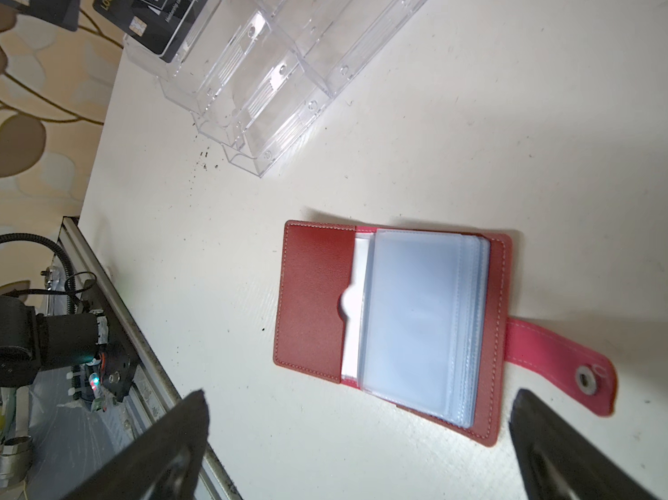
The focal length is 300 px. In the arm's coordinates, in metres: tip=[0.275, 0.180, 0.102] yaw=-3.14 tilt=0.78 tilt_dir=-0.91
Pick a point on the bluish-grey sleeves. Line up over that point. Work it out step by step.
Bluish-grey sleeves: pixel (421, 320)
Spot straight below the gripper: (438, 355)
Error right in the picture ≈ -0.009 m
Error up in the picture ≈ 0.018 m
Picture right, in the arm's axes = (cos(yaw), sin(yaw)) = (cos(-3.14), sin(-3.14)) = (-1.000, -0.002)
Picture up, in the arm's axes = (-sin(yaw), cos(yaw)) = (0.002, -1.000)
Move = error right × picture right + error up × picture up = -0.009 × (-1.000, -0.002) + 0.018 × (0.002, -1.000) = (0.009, -0.018) m
Goal = tip + move = (0.275, 0.180) + (0.009, -0.018) = (0.284, 0.162) m
Length of the move = √(0.009² + (-0.018)²) = 0.02012 m
Already lined up (within 0.02 m)? 0.02012 ≥ 0.02, so no
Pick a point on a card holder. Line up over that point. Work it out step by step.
Card holder: pixel (313, 302)
Spot straight below the gripper: (438, 355)
Error right in the picture ≈ -0.085 m
Error up in the picture ≈ 0.025 m
Picture right, in the arm's axes = (cos(yaw), sin(yaw)) = (cos(-3.14), sin(-3.14)) = (-1.000, -0.002)
Picture up, in the arm's axes = (-sin(yaw), cos(yaw)) = (0.002, -1.000)
Move = error right × picture right + error up × picture up = -0.085 × (-1.000, -0.002) + 0.025 × (0.002, -1.000) = (0.085, -0.025) m
Goal = tip + move = (0.275, 0.180) + (0.085, -0.025) = (0.360, 0.155) m
Length of the move = √(0.085² + (-0.025)²) = 0.089 m
Already lined up (within 0.02 m)? 0.089 ≥ 0.02, so no
